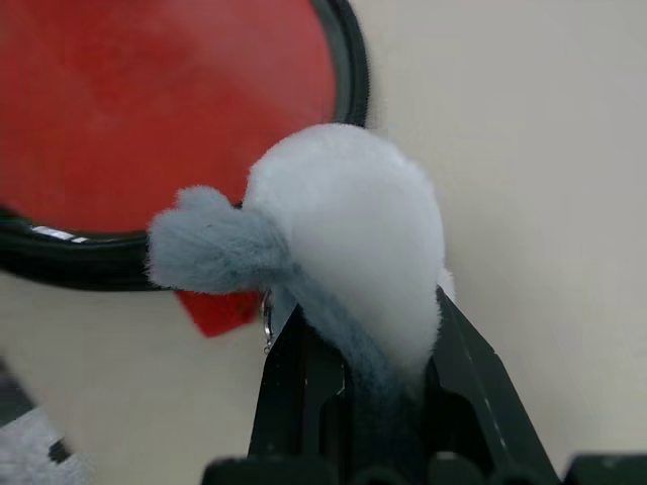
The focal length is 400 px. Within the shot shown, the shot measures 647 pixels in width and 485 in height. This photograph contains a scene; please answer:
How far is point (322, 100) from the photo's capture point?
0.543 feet

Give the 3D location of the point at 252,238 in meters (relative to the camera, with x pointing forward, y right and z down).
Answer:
(0.063, -0.010, 0.000)

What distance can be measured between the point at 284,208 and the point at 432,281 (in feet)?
0.090

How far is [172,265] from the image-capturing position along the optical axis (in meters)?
0.058

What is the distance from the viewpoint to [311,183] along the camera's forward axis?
69 mm

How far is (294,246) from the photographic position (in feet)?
0.213

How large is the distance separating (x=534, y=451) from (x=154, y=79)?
16.6 centimetres

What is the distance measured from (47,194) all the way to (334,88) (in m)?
0.115

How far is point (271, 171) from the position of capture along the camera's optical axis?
7.3cm

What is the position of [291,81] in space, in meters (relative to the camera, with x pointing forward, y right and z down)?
(0.166, -0.011, -0.067)

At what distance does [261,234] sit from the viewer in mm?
64

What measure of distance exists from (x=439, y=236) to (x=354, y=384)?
0.097 feet

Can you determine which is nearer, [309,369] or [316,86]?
[309,369]

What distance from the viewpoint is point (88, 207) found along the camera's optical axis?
0.445 ft

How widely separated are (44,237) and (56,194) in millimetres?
16

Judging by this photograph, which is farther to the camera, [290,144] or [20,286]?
[20,286]

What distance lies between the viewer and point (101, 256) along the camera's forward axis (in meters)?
0.131

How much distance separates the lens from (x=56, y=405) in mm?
125

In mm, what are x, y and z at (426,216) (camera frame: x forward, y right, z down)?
(68, 18, -4)

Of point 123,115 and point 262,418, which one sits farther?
point 123,115

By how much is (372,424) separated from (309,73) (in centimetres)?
14.7
